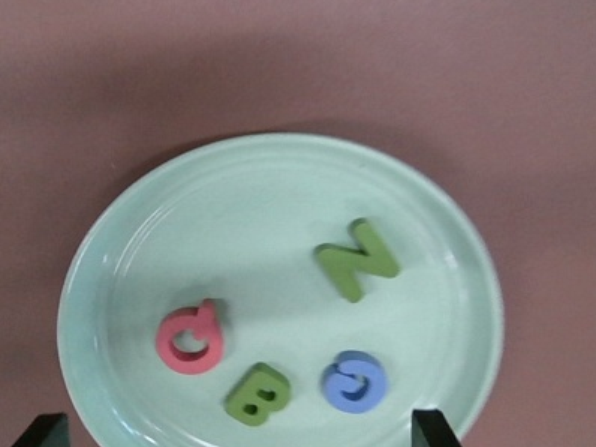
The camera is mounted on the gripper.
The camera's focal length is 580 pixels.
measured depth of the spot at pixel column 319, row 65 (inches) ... 9.6
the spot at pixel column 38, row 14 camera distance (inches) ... 9.1
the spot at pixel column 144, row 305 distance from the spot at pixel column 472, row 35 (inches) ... 7.5
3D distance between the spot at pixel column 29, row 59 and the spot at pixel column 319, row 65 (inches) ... 4.8
